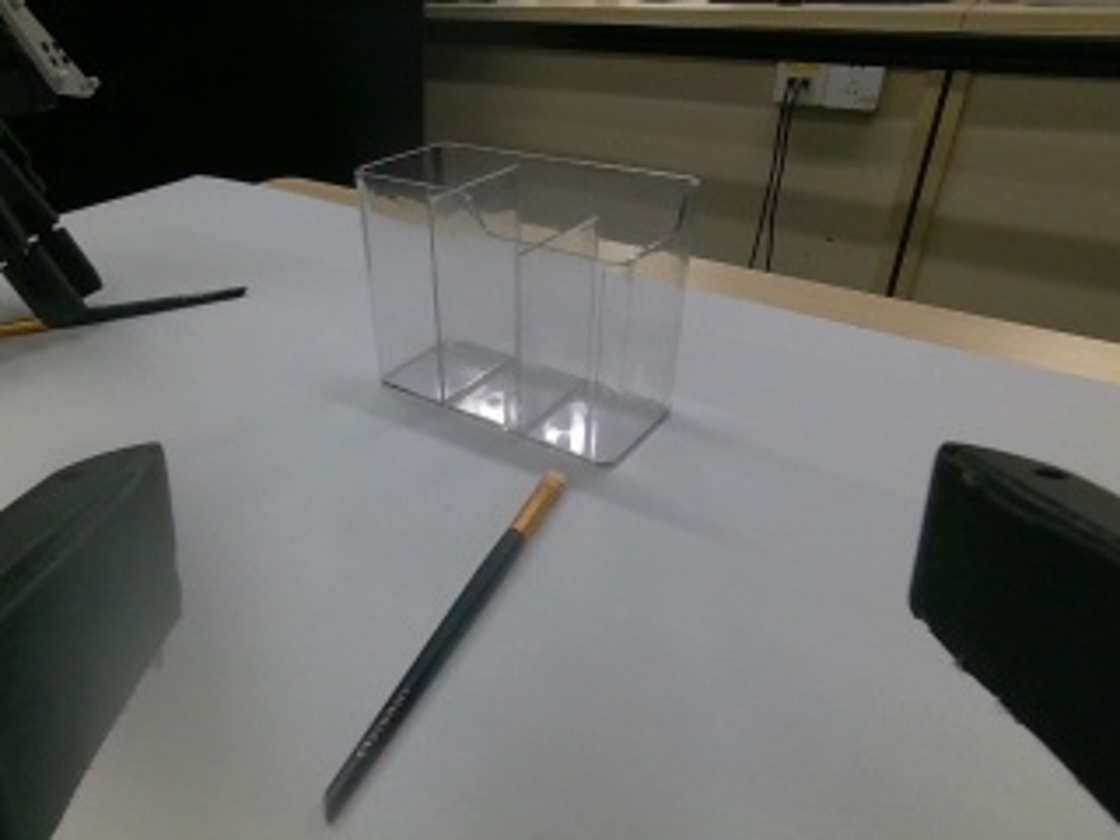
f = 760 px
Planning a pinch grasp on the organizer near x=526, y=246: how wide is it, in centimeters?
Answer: 13.2 cm
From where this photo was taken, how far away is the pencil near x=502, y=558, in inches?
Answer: 9.9 in
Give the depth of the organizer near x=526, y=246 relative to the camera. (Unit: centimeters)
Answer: 27.3 cm
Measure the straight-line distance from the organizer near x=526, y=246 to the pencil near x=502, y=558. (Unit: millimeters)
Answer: 110 mm
